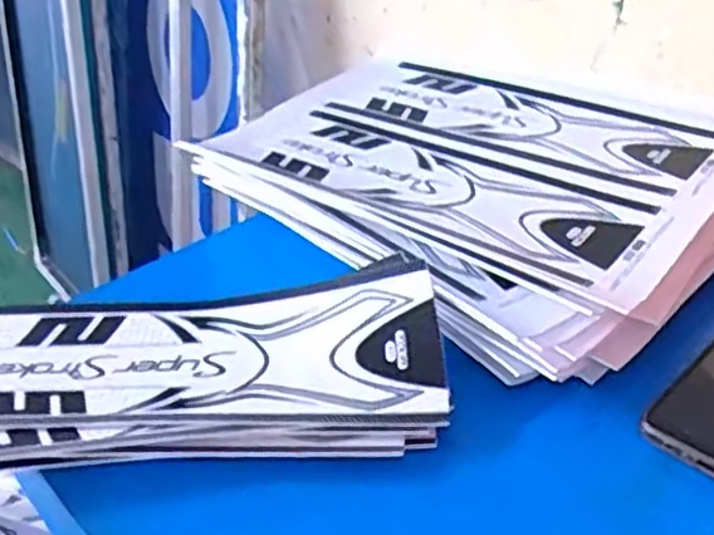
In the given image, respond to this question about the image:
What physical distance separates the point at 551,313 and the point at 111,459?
9.25 inches

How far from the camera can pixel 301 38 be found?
5.932 feet

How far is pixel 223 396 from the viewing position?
0.423 meters

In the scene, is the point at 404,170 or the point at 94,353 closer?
the point at 94,353

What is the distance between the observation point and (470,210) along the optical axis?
18.98 inches

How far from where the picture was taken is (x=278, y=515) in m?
0.381

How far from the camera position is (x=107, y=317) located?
476mm

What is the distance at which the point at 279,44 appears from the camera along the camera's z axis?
71.55 inches

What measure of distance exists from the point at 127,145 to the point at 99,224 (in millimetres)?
258

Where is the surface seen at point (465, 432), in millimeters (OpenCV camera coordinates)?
(54, 82, 401)

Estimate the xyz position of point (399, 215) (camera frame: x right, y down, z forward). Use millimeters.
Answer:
(26, -32, 496)

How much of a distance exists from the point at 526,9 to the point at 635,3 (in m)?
0.200

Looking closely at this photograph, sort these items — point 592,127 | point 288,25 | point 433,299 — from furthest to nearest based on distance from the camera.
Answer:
point 288,25
point 592,127
point 433,299

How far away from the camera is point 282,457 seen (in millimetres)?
394

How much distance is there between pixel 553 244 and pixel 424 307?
0.081 meters

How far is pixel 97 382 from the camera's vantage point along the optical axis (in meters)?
0.442

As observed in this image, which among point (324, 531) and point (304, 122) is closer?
point (324, 531)

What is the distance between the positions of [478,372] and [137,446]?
0.580 feet

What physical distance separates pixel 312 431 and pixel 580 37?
0.979 m

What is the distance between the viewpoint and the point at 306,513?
1.256 feet

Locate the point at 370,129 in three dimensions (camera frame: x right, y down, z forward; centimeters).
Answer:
(1.0, -10.0, 58.6)

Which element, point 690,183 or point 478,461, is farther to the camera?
point 690,183

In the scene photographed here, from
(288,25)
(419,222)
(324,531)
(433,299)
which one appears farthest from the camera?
(288,25)
